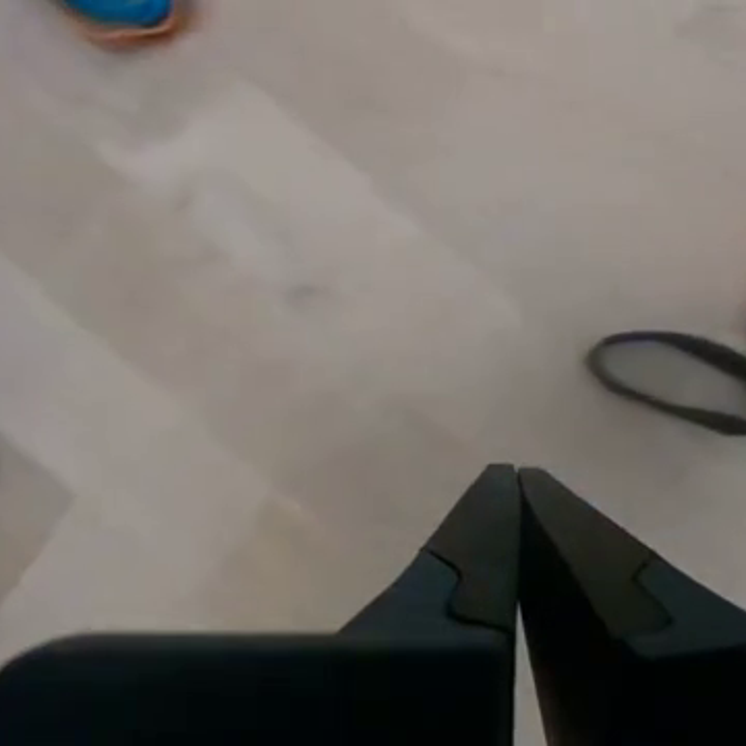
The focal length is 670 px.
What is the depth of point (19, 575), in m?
0.223
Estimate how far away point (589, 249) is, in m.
0.207
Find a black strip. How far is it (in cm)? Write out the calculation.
Pixel: (701, 349)
Edges: (677, 417), (706, 339)
Span in the image = √((706 - 677)² + (417 - 339)²) = 83 px
True span ≈ 2.5 cm
Distance = focal length × true span / span in the image = 670 × 2.5 / 83 = 20.2 cm
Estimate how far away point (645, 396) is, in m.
0.205
